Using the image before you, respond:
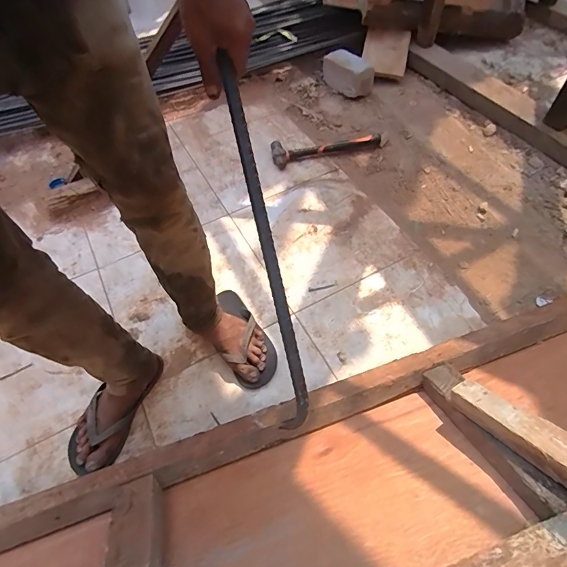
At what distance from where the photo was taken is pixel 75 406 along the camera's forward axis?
2.757 ft

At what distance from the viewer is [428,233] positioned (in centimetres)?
107.1

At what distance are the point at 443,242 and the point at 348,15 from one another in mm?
1021

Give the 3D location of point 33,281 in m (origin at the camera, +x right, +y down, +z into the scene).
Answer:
(-0.330, -0.003, 0.499)

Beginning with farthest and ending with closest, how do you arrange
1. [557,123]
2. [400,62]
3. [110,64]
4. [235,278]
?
[400,62] > [557,123] > [235,278] > [110,64]

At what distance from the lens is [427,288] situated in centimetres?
96.3

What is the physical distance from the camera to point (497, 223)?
1.067m

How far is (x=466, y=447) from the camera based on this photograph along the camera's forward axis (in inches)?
25.19

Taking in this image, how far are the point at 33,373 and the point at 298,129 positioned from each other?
1.097m

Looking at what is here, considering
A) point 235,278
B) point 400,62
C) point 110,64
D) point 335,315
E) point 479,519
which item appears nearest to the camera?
point 110,64

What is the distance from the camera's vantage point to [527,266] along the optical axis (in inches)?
39.26

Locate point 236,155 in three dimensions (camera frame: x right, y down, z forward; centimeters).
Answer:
(-15.9, -43.3, 128.1)

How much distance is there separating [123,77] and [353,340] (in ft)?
2.238

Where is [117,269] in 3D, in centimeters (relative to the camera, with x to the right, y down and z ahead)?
(-46.0, -4.0, 104.6)

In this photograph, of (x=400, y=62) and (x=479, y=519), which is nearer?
(x=479, y=519)

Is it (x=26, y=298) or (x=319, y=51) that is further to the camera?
(x=319, y=51)

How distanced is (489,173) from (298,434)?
1.010 meters

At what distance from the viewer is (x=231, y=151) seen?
1298mm

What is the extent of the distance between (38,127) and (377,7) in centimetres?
132.5

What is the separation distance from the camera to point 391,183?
118.0 cm

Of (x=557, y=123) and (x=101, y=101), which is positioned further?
(x=557, y=123)

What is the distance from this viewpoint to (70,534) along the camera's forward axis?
2.377 ft

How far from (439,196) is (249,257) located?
0.607 metres
